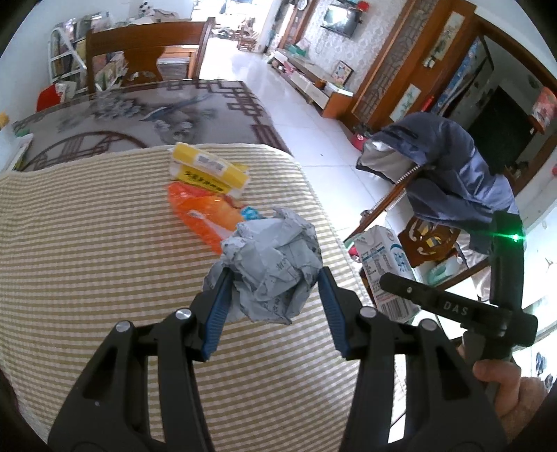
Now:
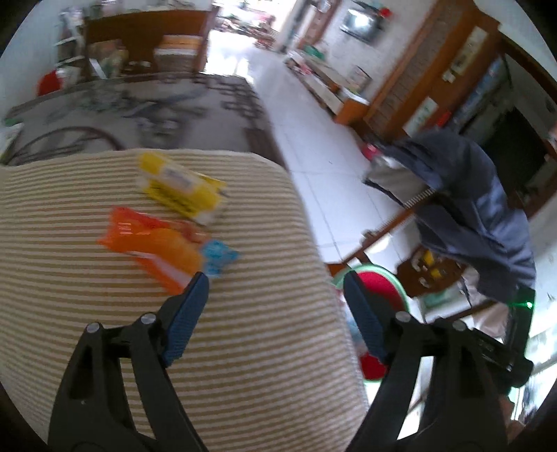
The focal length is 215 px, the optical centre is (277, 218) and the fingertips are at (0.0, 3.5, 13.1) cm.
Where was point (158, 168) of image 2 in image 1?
[192, 157]
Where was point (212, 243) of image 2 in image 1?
[248, 209]
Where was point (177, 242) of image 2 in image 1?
[223, 206]
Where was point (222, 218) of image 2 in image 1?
[248, 195]
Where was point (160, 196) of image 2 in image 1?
[194, 181]
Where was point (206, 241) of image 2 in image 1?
[244, 207]
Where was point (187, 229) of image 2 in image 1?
[228, 198]
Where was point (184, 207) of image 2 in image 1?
[216, 187]
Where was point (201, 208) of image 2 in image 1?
[230, 187]
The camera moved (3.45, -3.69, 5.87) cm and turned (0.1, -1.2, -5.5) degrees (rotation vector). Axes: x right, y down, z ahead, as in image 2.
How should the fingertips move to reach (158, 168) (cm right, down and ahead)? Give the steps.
Same point in image 1: (192, 157)
Lens distortion: too large to triangulate
Depth by eye ≈ 21.3 cm
Right of the camera ≈ -13.5 cm
Down from the camera ≈ -5.6 cm
Offset = (right, down, depth) - fingertips = (-13.5, -5.6, 21.3) - (0.0, 3.5, 13.1) = (-13.5, -9.1, 8.2) cm
Between the fingers? no
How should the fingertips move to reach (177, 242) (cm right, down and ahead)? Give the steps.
Same point in image 1: (223, 206)
Lens distortion: too large to triangulate
Depth by eye ≈ 16.0 cm
Right of the camera ≈ -8.1 cm
Down from the camera ≈ 2.0 cm
Offset = (right, down, depth) - fingertips = (-8.1, 2.0, 16.0) - (0.0, 3.5, 13.1) = (-8.1, -1.5, 2.9) cm
Between the fingers? no
